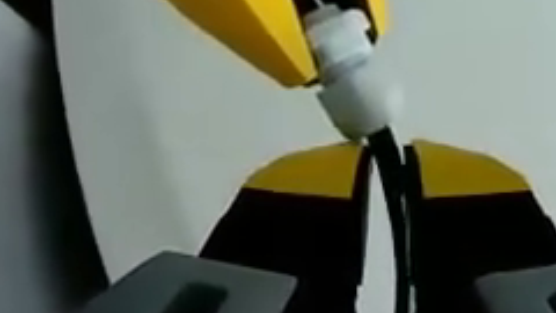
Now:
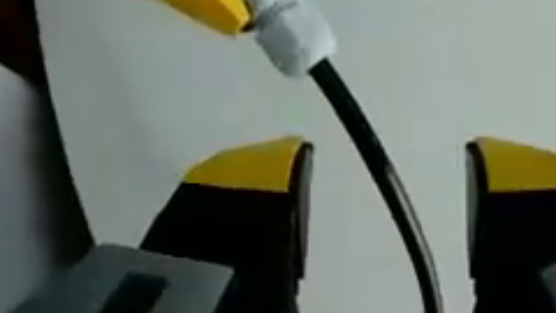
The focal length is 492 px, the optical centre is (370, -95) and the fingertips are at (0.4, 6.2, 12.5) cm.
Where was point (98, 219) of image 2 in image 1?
[92, 179]
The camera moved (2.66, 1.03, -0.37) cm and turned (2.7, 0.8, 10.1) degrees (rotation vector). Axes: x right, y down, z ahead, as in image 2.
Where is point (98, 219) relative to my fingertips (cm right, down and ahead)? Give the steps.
Same point in image 1: (92, 179)
Lens distortion: too large to triangulate
Depth by eye ≈ 20.8 cm
Right of the camera ≈ -15.7 cm
Down from the camera ≈ 18.1 cm
From the fingertips = (right, down, depth) − fingertips = (-15.7, 18.1, 20.8) − (0.4, 6.2, 12.5) = (-16.1, 11.9, 8.3) cm
If I closed now, would that point be between the fingertips? no
